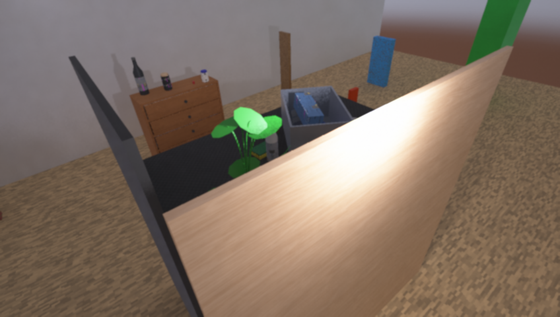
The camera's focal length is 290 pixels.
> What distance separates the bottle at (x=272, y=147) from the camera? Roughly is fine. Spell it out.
One hundred eighteen centimetres.
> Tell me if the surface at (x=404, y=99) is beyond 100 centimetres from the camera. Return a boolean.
False
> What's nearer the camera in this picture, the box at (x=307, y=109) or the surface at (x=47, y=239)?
The box at (x=307, y=109).
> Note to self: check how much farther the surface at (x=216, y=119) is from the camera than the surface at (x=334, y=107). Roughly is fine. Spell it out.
One hundred thirty-eight centimetres.
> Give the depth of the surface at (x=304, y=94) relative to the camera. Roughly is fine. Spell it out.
One hundred thirty-four centimetres.
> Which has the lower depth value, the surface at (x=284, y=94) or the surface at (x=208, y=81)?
The surface at (x=284, y=94).
